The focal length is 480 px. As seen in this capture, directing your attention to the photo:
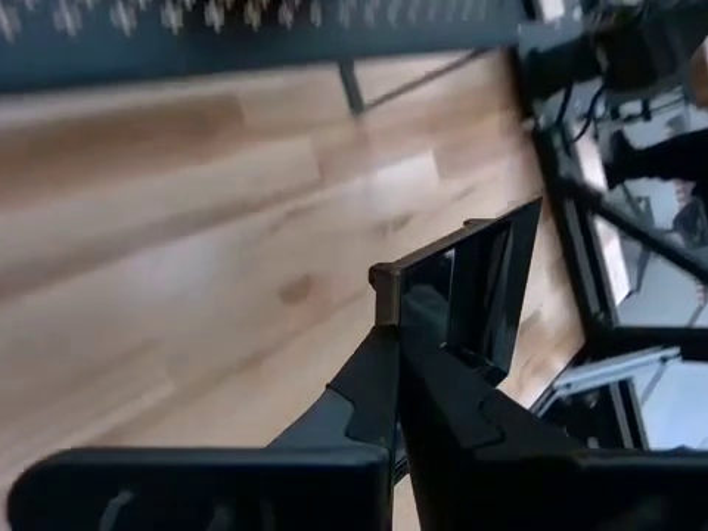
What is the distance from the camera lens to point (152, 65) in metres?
0.15

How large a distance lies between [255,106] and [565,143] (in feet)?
1.44

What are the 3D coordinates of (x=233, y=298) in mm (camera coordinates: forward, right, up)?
(326, -82, -23)

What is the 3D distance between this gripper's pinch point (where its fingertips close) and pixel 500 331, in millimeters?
51

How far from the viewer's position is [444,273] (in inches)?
4.97

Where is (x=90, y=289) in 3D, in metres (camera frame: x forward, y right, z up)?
(0.270, -0.149, -0.014)

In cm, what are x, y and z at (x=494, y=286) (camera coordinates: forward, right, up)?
(14.1, 4.2, -0.6)

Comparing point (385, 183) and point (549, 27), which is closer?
point (385, 183)

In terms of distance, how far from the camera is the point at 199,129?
1.049ft

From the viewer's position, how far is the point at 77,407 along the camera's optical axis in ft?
0.86

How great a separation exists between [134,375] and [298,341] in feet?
0.38

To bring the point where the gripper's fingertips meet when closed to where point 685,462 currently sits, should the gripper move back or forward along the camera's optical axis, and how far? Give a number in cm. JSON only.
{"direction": "back", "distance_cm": 7.4}

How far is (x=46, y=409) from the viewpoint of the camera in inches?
9.90

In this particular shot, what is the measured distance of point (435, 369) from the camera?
0.270ft

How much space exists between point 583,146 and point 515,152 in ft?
0.45

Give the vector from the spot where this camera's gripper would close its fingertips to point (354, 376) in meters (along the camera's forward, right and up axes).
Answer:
(-0.031, -0.011, 0.002)

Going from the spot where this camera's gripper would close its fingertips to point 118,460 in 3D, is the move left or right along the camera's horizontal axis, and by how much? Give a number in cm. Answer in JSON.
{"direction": "left", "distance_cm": 2.8}

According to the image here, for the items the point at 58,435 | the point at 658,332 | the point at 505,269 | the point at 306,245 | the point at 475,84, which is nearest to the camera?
the point at 505,269

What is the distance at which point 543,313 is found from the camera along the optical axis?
0.60 m

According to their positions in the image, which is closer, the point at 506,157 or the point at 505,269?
the point at 505,269

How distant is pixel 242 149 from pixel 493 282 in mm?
248

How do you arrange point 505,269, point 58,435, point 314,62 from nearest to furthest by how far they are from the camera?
point 505,269 → point 314,62 → point 58,435

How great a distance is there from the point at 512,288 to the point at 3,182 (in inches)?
10.13

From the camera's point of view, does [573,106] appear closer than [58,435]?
No

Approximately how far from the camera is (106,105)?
0.929 feet

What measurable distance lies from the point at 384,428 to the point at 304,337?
0.998 feet

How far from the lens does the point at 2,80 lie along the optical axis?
125 millimetres
